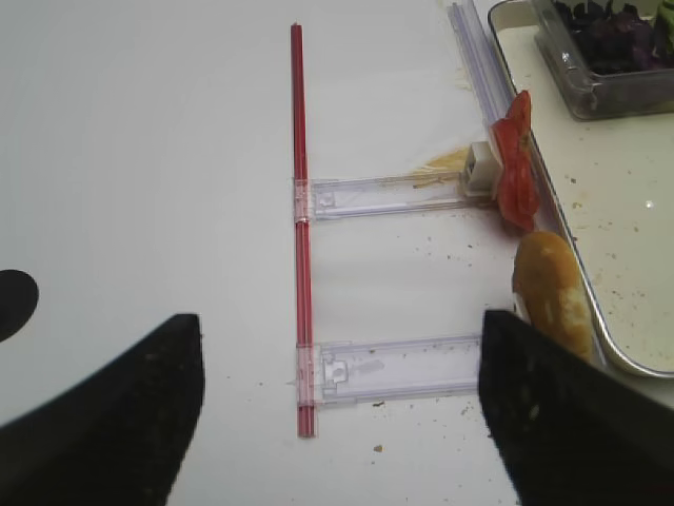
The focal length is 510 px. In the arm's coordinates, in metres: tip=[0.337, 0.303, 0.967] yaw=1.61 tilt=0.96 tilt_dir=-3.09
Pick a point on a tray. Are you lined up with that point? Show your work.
Tray: at (631, 364)
Spot straight below the gripper: (344, 484)
Offset right in the image ~ 0.166 m
Offset up in the image ~ 0.057 m
Image right, in the arm's axes = (cos(yaw), sin(yaw)) = (cos(1.61), sin(1.61)) = (-0.039, 0.999)
Image up, in the arm's axes = (-sin(yaw), cos(yaw)) = (-0.999, -0.039)
Move = offset right * image right + offset up * image up = 0.166 * (-0.039, 0.999) + 0.057 * (-0.999, -0.039) = (-0.063, 0.164) m
Goal = tip + move = (0.337, 0.303) + (-0.063, 0.164) = (0.274, 0.467) m
Length of the move = sqrt((-0.063)**2 + 0.164**2) = 0.176 m
Lined up (within 0.02 m)? 0.176 >= 0.02, so no
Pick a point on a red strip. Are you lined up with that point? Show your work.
Red strip: at (297, 212)
Spot straight below the gripper: (344, 484)
Offset right in the image ~ -0.034 m
Offset up in the image ~ 0.191 m
Image right, in the arm's axes = (cos(yaw), sin(yaw)) = (cos(1.61), sin(1.61)) = (-0.039, 0.999)
Image up, in the arm's axes = (-sin(yaw), cos(yaw)) = (-0.999, -0.039)
Move = offset right * image right + offset up * image up = -0.034 * (-0.039, 0.999) + 0.191 * (-0.999, -0.039) = (-0.189, -0.041) m
Goal = tip + move = (0.337, 0.303) + (-0.189, -0.041) = (0.148, 0.262) m
Length of the move = sqrt((-0.189)**2 + (-0.041)**2) = 0.193 m
Lined up (within 0.02 m)? 0.193 >= 0.02, so no
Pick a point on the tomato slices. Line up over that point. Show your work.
Tomato slices: at (517, 158)
Spot straight below the gripper: (344, 484)
Offset right in the image ~ 0.120 m
Offset up in the image ~ 0.188 m
Image right, in the arm's axes = (cos(yaw), sin(yaw)) = (cos(1.61), sin(1.61)) = (-0.039, 0.999)
Image up, in the arm's axes = (-sin(yaw), cos(yaw)) = (-0.999, -0.039)
Move = offset right * image right + offset up * image up = 0.120 * (-0.039, 0.999) + 0.188 * (-0.999, -0.039) = (-0.192, 0.113) m
Goal = tip + move = (0.337, 0.303) + (-0.192, 0.113) = (0.145, 0.416) m
Length of the move = sqrt((-0.192)**2 + 0.113**2) = 0.223 m
Lined up already (within 0.02 m)? 0.223 >= 0.02, so no
